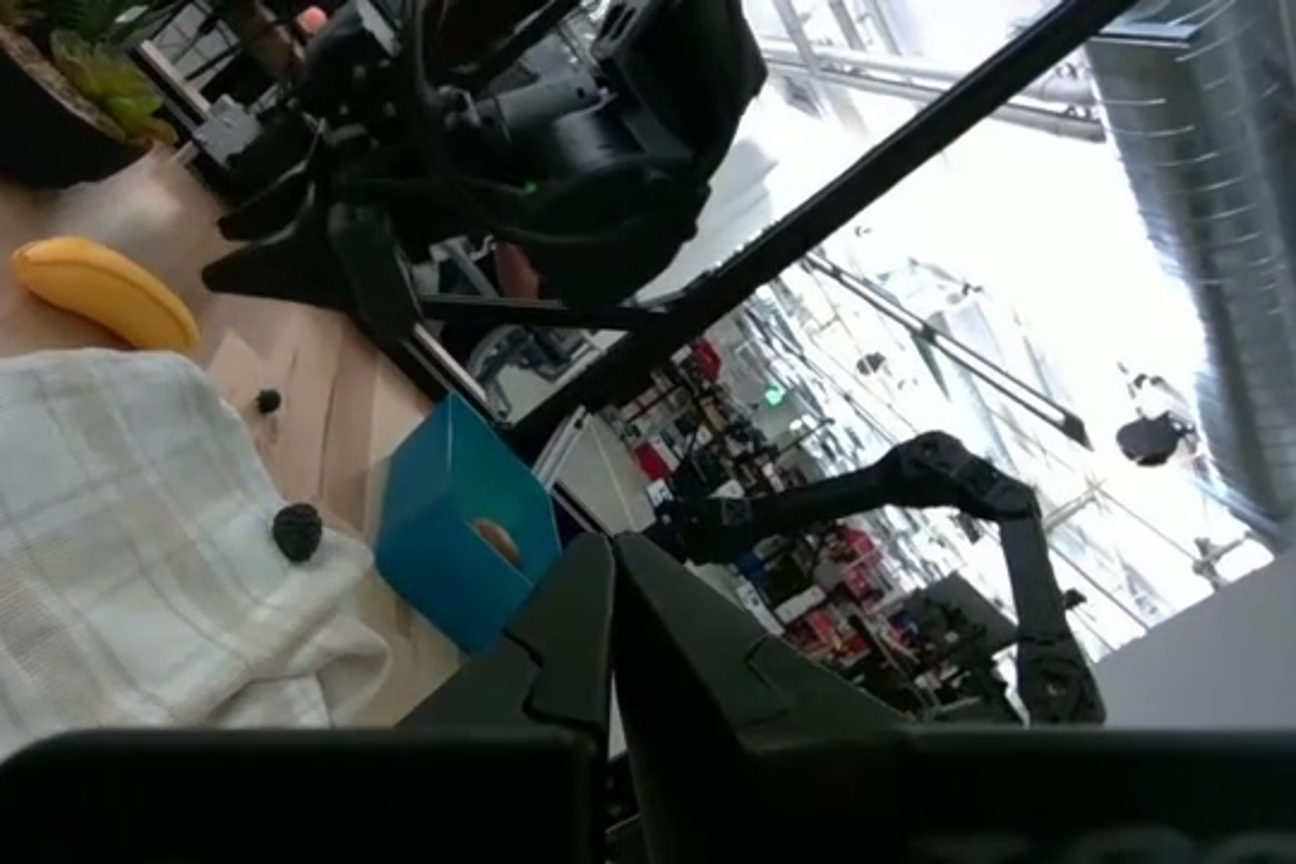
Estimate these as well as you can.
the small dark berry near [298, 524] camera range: 368 millimeters
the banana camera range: 374 millimeters
